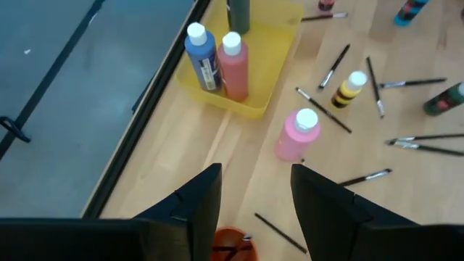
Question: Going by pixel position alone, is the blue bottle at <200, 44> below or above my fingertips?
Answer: above

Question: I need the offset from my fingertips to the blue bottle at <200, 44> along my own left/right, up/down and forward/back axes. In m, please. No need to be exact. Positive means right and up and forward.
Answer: [-0.06, +0.06, +0.29]

